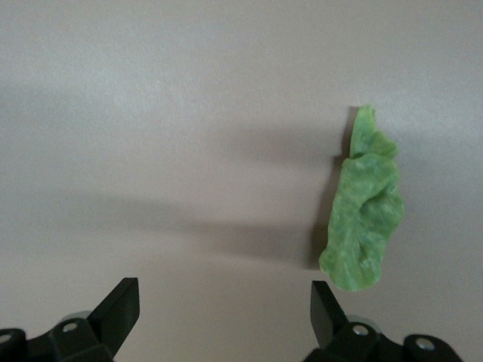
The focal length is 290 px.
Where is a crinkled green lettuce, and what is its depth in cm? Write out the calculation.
Location: (367, 207)
Edges: (348, 289), (386, 136)
Size in the image = √((386 - 348)² + (289 - 136)²) = 158 px
Physical size ≈ 12.9 cm
Depth = focal length × physical size / size in the image = 290 × 12.9 / 158 = 23.7 cm
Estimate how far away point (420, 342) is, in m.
0.097
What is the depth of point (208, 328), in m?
0.288
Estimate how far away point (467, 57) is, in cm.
23.5
